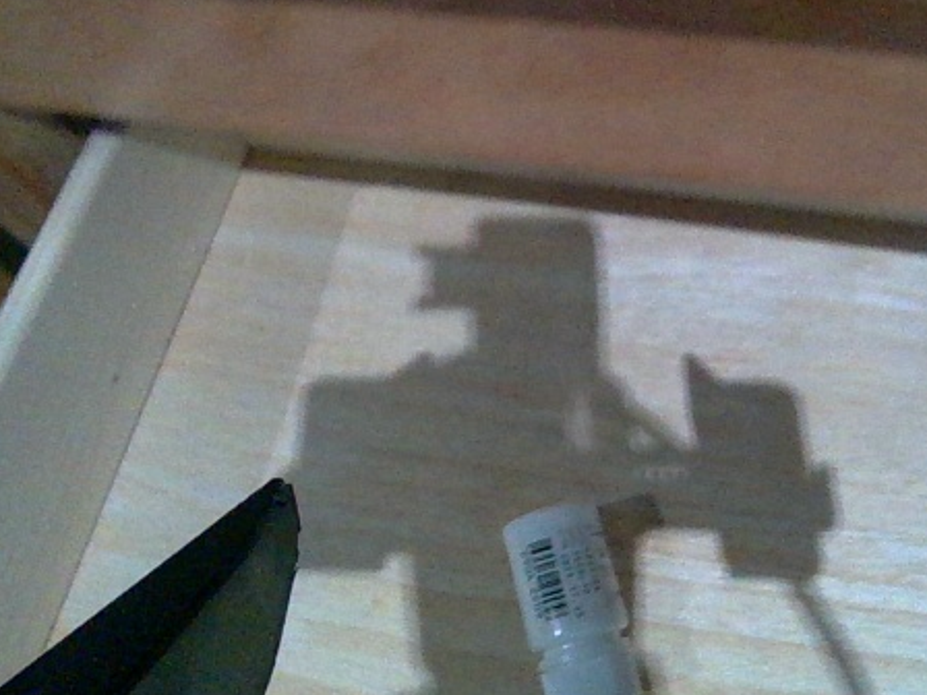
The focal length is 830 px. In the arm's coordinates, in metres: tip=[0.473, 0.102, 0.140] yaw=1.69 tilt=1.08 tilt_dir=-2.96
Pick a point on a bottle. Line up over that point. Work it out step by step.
Bottle: pixel (570, 609)
Spot straight below the gripper: (639, 690)
Gap right in the image ≈ -0.019 m
Gap up in the image ≈ 0.020 m
Image right, in the arm's axes = (cos(yaw), sin(yaw)) = (cos(1.69), sin(1.69)) = (-0.119, 0.993)
Image up, in the arm's axes = (-sin(yaw), cos(yaw)) = (-0.993, -0.119)
Move = gap right × image right + gap up × image up = -0.019 × (-0.119, 0.993) + 0.020 × (-0.993, -0.119) = (-0.018, -0.021) m
New position = tip + move = (0.473, 0.102) + (-0.018, -0.021) = (0.455, 0.081) m
Distance to move = √((-0.018)² + (-0.021)²) = 0.028 m
Lined up before moving (within 0.02 m)? 0.028 ≥ 0.02, so no
